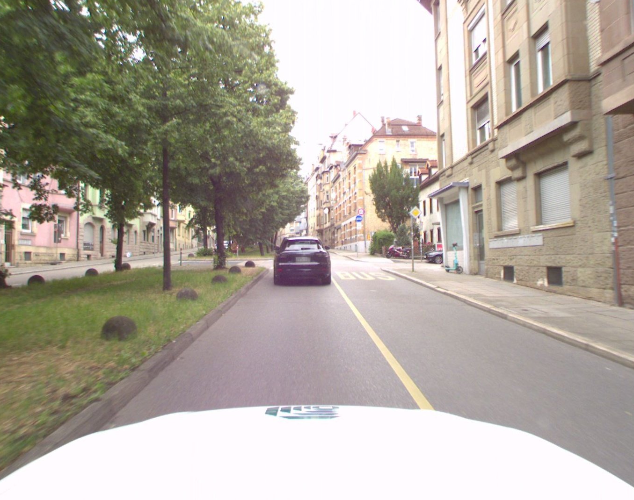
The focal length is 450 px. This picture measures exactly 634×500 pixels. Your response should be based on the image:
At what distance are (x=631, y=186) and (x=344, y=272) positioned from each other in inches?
522

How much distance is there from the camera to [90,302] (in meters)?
9.56

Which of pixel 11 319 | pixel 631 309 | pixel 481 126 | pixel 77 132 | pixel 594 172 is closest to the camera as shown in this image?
pixel 77 132

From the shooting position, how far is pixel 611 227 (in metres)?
10.0

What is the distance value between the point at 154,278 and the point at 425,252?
27198 millimetres

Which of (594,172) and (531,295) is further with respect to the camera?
(531,295)

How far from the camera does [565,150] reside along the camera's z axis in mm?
11583

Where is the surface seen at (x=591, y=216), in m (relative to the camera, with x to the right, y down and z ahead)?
(6.25, -0.79, 10.72)

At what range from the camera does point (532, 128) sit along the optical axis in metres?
12.1

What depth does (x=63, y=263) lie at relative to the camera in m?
33.9

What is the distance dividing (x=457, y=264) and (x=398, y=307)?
9.34 meters

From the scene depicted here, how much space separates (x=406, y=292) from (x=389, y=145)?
43348 mm

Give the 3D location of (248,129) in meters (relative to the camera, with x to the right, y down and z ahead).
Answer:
(-1.92, -3.25, 12.21)

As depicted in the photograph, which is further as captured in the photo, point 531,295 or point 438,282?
point 438,282

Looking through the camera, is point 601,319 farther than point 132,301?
No

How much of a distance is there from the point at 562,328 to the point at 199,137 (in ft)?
34.8

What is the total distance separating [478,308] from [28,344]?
8.84m

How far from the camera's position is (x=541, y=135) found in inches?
465

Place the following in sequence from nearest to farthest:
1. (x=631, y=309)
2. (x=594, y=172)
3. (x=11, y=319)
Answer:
(x=11, y=319)
(x=631, y=309)
(x=594, y=172)

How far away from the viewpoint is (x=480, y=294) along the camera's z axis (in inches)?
472

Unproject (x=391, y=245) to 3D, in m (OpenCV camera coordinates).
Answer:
(6.30, -0.42, 39.58)

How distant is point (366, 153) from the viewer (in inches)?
2109

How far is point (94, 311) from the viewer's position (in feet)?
26.8
